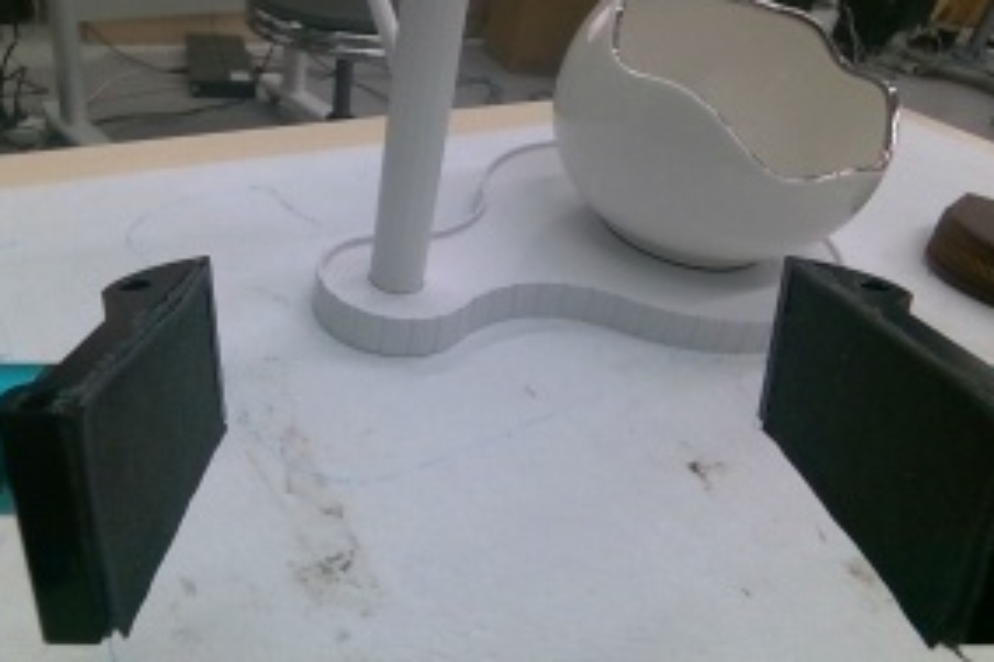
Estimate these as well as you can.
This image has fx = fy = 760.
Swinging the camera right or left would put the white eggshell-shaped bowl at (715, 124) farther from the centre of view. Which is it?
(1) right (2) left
2
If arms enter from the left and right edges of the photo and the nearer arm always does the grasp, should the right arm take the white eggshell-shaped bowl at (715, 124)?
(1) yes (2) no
1
